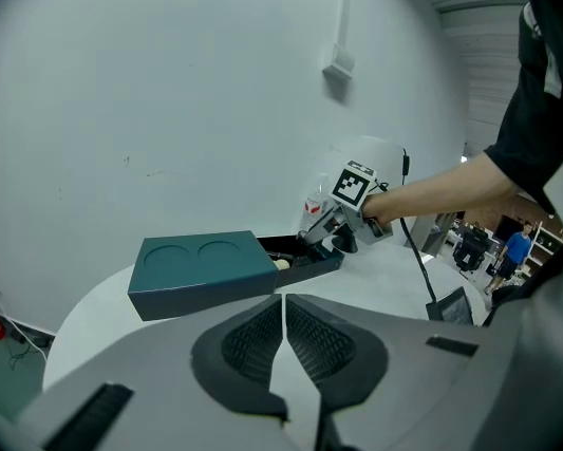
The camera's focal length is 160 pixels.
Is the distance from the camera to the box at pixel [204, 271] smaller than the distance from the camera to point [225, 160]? yes
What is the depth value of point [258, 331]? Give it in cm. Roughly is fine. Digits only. 8
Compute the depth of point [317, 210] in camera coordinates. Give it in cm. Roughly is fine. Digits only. 48
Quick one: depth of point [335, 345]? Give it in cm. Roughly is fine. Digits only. 6
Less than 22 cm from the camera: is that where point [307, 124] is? no
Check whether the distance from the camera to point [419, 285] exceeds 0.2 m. yes
